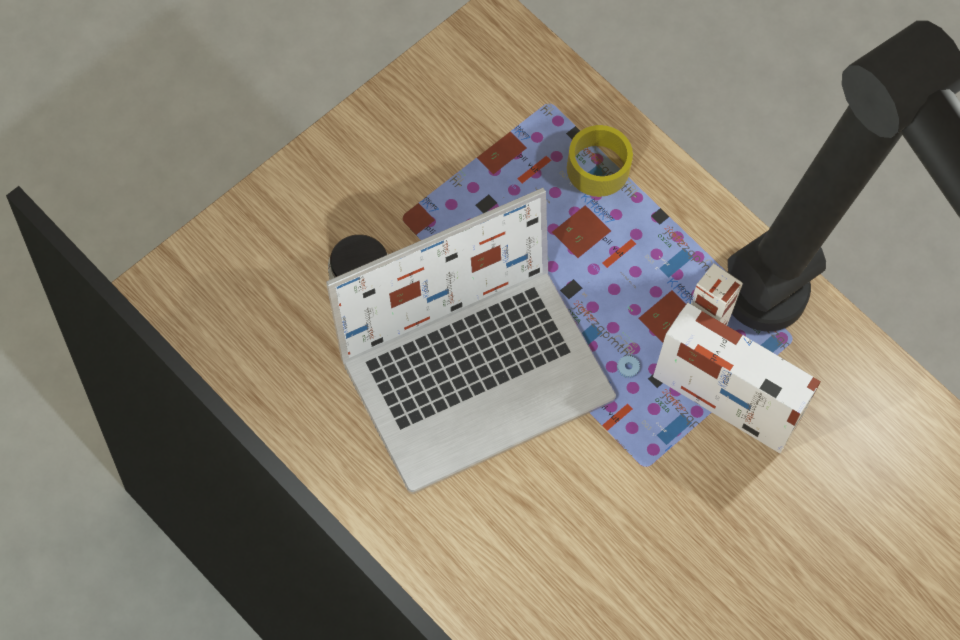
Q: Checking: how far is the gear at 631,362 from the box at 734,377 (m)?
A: 0.20 metres
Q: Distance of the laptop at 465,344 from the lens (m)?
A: 2.72 metres
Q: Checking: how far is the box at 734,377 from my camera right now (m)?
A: 2.57 metres
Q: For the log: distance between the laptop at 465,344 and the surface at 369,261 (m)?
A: 0.19 metres
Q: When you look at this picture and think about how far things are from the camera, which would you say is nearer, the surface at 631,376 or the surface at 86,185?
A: the surface at 631,376
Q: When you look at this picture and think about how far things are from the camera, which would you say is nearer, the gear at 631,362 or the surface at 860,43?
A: the gear at 631,362
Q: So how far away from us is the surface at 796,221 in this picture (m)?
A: 2.49 metres
